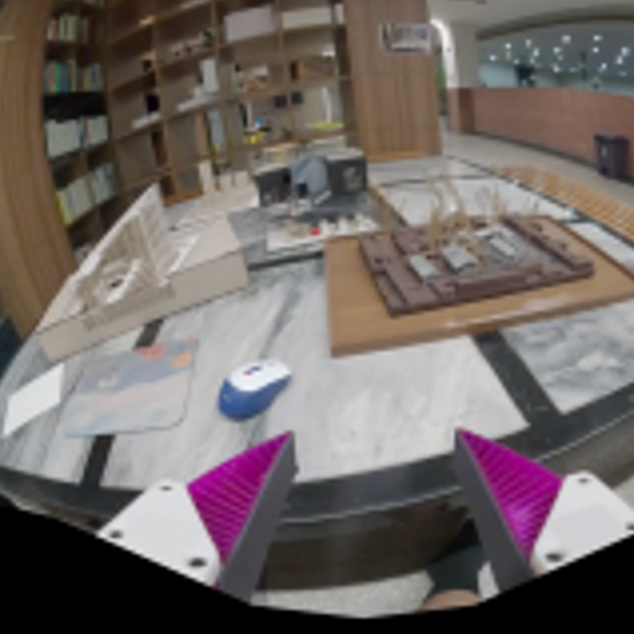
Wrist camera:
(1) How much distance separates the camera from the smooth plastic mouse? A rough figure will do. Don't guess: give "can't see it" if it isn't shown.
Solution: Approximately 44 cm
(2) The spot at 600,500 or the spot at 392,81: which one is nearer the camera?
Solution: The spot at 600,500
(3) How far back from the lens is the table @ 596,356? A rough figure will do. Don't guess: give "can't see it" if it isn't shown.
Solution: Approximately 38 cm
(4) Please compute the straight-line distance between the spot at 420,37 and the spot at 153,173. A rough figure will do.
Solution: Approximately 287 cm
